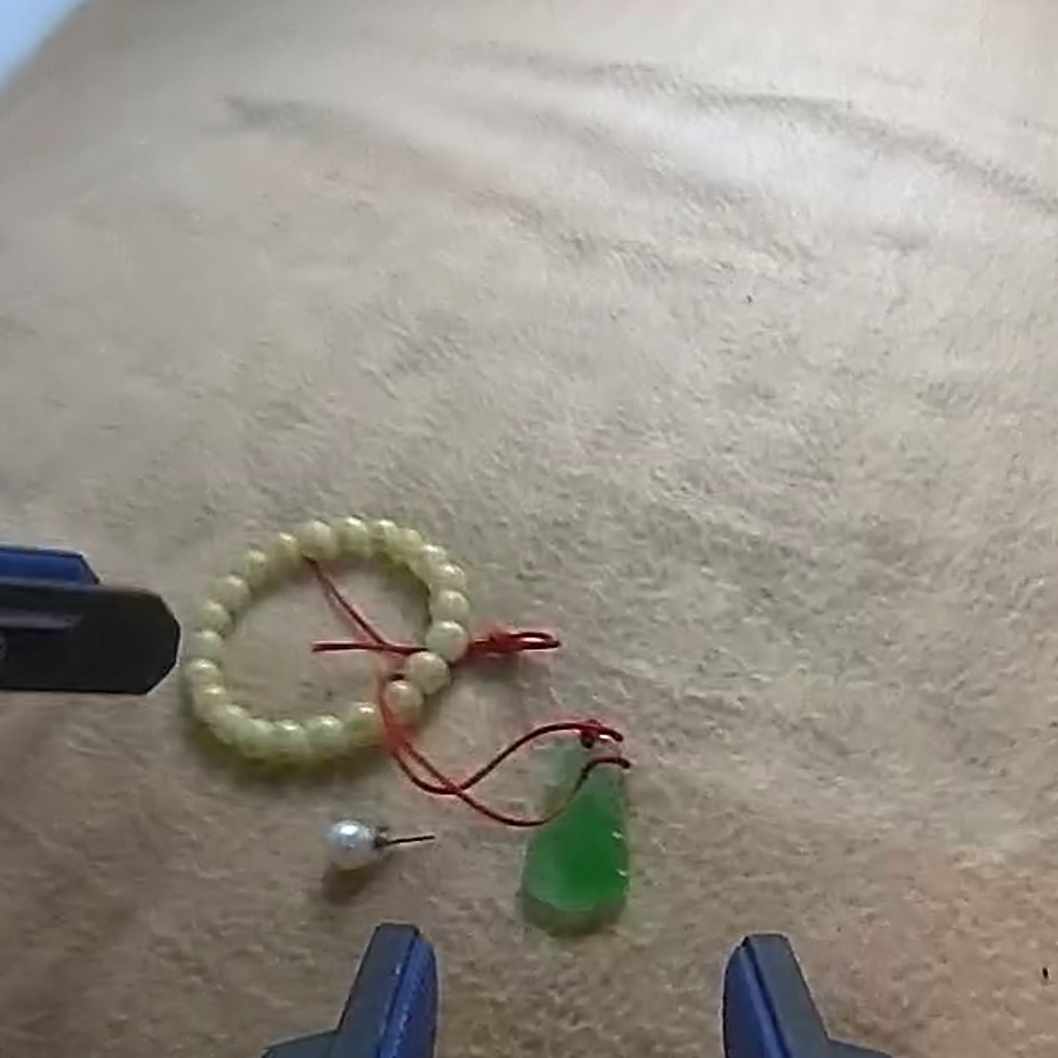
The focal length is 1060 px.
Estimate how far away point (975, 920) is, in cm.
15.3
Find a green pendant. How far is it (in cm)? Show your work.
Location: (580, 860)
Edges: (561, 928), (608, 764)
Apparent size = sqrt((608 - 561)**2 + (928 - 764)**2) = 171 px
Physical size ~ 2.9 cm
Distance = focal length * physical size / apparent size = 1060 * 2.9 / 171 = 18.0 cm
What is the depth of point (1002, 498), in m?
0.196
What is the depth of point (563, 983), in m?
0.160
